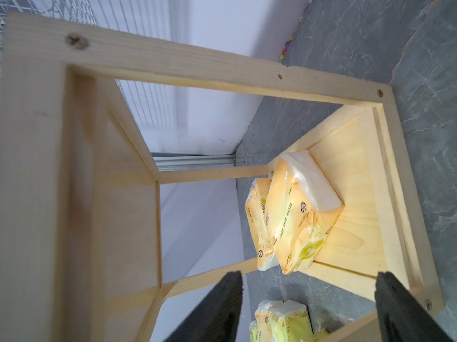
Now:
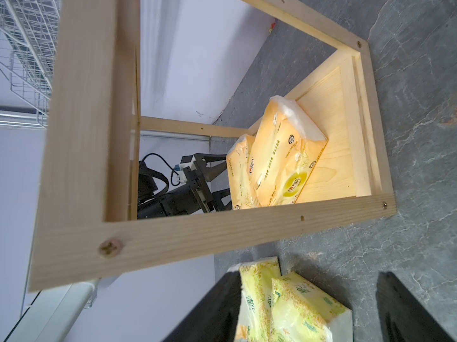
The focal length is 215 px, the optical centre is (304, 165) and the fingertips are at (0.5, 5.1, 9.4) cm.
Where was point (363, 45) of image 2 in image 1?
[385, 93]
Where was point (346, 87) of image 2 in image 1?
[368, 144]
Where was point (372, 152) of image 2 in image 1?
[407, 232]
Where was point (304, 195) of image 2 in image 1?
[324, 255]
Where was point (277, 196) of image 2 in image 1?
[293, 261]
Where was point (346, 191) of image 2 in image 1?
[377, 269]
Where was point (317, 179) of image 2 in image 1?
[339, 241]
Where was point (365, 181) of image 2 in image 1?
[400, 267]
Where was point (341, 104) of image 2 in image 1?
[363, 162]
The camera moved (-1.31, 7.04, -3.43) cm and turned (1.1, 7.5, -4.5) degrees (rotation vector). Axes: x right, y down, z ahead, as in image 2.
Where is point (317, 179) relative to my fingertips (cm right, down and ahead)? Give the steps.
Match in image 1: (339, 241)
Lens distortion: small
Without the rotation = (339, 241) rotated by (-1.1, -7.5, 4.5) degrees = (305, 246)
Shift in y = 246 - 179 = 67 px
Pixels from centre = 246 - 165 = 81 px
Depth = (focal length × move down - pixels from centre × move ahead) / shift = (215 × 7.04 - 81 × (-3.43)) / 67 = (1513.6 - (-277.83)) / 67 = 1791.43 / 67 = 26.7 cm
Right of the camera ≈ 1.5 cm
Down from the camera ≈ 1.6 cm
From the fingertips = (right, down, depth) - fingertips = (1.5, 1.6, 26.7) - (0.5, 5.1, 9.4) = (1.0, -3.5, 17.3) cm
Would the fingertips close on that exact spot? no
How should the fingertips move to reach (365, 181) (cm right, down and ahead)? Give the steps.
Match in image 1: (400, 267)
Lens distortion: small
Without the rotation = (400, 267) rotated by (-1.1, -7.5, 4.5) degrees = (361, 273)
Shift in y = 273 - 181 = 92 px
Pixels from centre = 273 - 165 = 108 px
Depth = (focal length × move down - pixels from centre × move ahead) / shift = (215 × 7.04 - 108 × (-3.43)) / 92 = (1513.6 - (-370.44)) / 92 = 1884.04 / 92 = 20.5 cm
Right of the camera = (x - centre x) × depth / focal length = (365 - 304) × 20.5 / 215 = 5.8 cm
Down from the camera = (y - centre y) × depth / focal length = (181 - 165) × 20.5 / 215 = 1.5 cm
From the fingertips = (right, down, depth) - fingertips = (5.8, 1.5, 20.5) - (0.5, 5.1, 9.4) = (5.3, -3.6, 11.1) cm
Would the fingertips close on that exact spot? no
